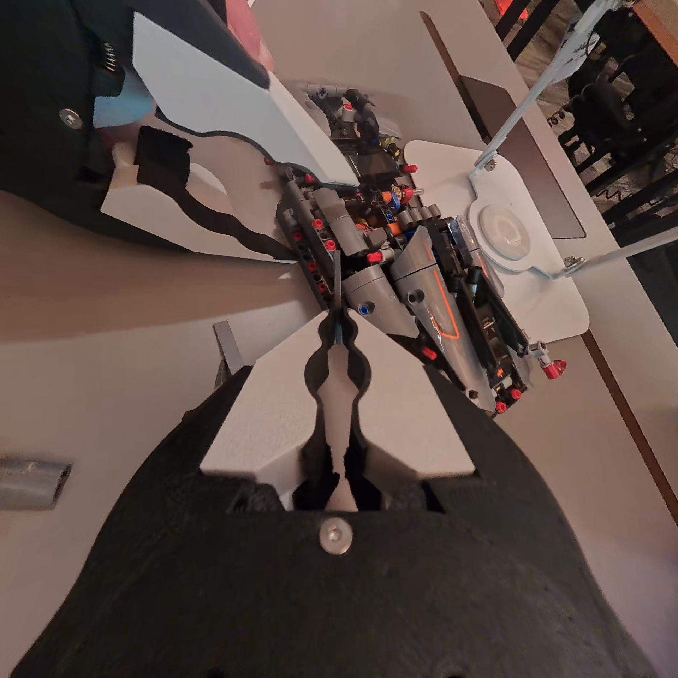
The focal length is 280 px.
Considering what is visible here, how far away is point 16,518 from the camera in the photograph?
0.112 metres

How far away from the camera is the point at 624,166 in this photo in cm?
136.4

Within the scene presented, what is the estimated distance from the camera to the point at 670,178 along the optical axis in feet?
4.099

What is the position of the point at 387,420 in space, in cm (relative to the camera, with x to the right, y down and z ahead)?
(1.3, 2.2, 7.6)

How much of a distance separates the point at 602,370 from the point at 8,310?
44.1 centimetres

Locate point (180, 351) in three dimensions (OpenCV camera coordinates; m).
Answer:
(-0.085, 0.007, 0.153)

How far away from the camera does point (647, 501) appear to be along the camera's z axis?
0.242m

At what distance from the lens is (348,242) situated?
158mm

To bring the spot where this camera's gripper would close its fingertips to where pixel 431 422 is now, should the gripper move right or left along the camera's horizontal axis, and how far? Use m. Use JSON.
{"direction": "right", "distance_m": 0.024}

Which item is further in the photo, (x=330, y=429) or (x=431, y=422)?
(x=330, y=429)

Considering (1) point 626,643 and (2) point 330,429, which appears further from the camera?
(2) point 330,429

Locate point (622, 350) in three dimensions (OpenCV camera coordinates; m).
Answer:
(0.303, 0.013, 0.304)

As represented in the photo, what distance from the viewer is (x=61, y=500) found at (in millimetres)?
118

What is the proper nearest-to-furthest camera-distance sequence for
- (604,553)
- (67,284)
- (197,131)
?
(197,131)
(67,284)
(604,553)

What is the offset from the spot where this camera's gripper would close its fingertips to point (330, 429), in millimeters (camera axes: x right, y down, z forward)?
(-6, 68, 15)

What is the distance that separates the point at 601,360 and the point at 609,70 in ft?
7.069

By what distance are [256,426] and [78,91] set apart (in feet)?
0.393

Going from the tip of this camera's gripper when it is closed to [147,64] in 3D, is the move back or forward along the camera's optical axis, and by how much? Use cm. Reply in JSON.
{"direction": "back", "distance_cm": 6.1}

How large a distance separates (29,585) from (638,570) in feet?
1.212

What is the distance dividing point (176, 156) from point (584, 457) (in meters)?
0.351

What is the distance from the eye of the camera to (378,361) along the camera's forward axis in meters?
0.097

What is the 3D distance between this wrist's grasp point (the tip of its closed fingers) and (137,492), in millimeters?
113

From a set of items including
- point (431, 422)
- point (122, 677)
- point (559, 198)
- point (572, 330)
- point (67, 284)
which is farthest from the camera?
point (559, 198)

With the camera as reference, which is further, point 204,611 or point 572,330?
point 572,330

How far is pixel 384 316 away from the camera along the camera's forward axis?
0.505ft

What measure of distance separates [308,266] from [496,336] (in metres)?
0.121

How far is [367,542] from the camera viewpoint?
49mm
